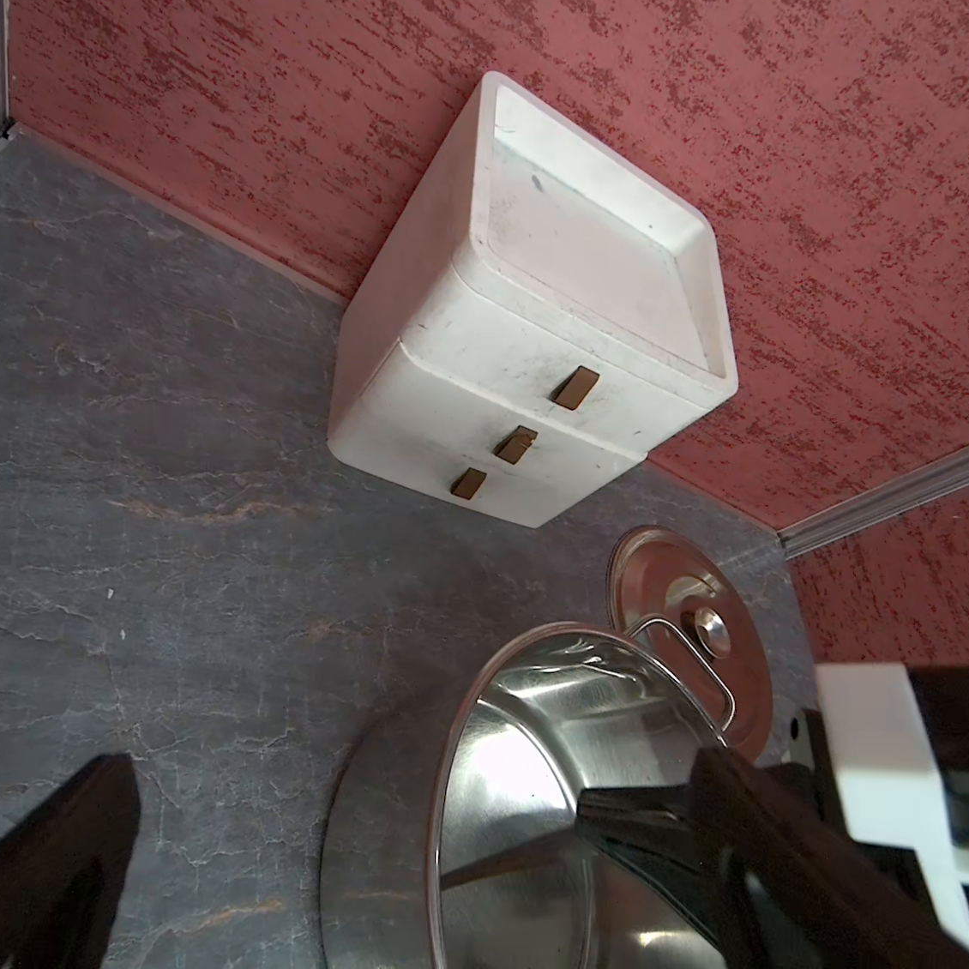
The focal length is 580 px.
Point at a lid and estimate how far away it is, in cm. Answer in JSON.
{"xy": [673, 598], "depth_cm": 69.7}
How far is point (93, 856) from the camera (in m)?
0.083
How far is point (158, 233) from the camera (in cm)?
57.8
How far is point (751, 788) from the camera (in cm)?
8.1
